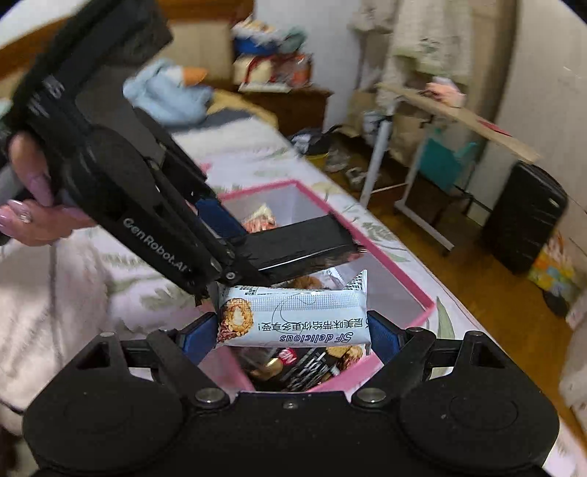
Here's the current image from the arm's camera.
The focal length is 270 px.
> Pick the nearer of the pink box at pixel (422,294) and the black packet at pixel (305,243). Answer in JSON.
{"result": "black packet"}
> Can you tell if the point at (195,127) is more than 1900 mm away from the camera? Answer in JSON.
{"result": false}
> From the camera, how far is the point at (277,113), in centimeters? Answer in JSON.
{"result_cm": 116.2}
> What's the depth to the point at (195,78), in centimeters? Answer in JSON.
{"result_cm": 88.7}
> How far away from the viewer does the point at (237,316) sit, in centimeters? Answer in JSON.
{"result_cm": 12.9}
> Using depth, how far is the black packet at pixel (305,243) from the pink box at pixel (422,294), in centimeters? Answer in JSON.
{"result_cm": 15.9}
